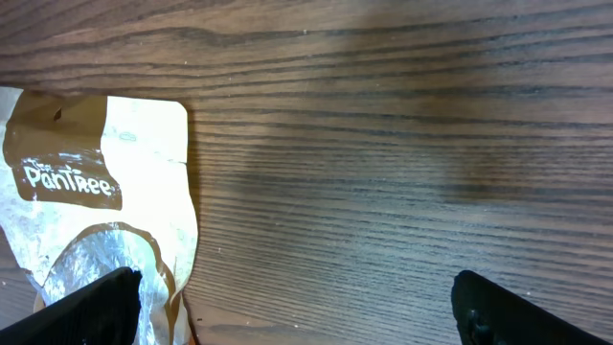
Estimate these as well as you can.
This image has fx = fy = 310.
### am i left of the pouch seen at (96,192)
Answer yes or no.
no

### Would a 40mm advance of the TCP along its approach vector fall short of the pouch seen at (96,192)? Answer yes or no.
yes

